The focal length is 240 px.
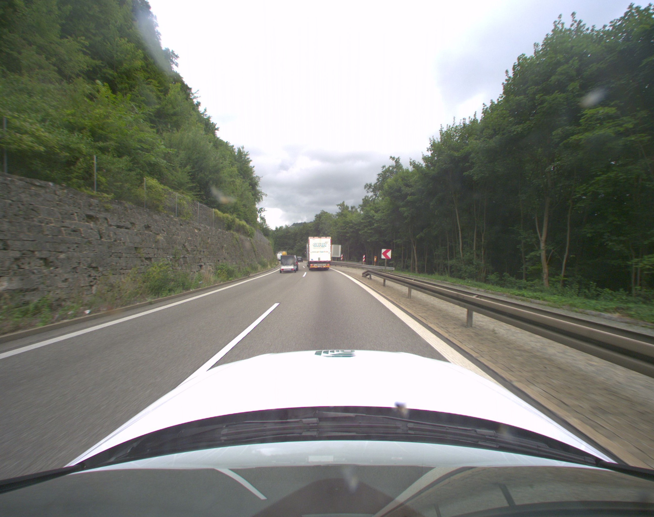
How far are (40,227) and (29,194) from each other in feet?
3.01

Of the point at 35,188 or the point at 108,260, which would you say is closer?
the point at 35,188

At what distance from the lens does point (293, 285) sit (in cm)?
1381

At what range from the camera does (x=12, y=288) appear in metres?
5.73

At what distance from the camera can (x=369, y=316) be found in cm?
628

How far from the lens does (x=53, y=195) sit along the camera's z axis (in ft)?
23.8

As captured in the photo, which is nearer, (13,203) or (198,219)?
(13,203)

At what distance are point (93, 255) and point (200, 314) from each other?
4.59 metres

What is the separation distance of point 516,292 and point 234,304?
13.9m

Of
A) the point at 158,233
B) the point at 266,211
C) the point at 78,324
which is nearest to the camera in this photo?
the point at 78,324

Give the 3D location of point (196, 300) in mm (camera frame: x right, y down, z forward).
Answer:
(-5195, 1637, 9414)

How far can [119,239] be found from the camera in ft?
30.1

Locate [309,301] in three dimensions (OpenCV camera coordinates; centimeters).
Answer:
(-78, 154, 864)

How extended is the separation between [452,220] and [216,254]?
74.5ft

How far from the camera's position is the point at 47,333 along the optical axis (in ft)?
17.3

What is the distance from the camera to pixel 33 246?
6408 millimetres

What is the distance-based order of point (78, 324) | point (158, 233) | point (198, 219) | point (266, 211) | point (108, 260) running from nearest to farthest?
1. point (78, 324)
2. point (108, 260)
3. point (158, 233)
4. point (198, 219)
5. point (266, 211)

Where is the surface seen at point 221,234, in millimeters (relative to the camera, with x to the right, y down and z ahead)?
(-8710, -1757, 19407)

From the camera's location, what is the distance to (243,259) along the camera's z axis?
2330cm

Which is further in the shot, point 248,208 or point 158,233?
point 248,208

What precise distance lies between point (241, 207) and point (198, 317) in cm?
2966

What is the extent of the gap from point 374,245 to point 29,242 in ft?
178

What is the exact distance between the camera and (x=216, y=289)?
1257 cm
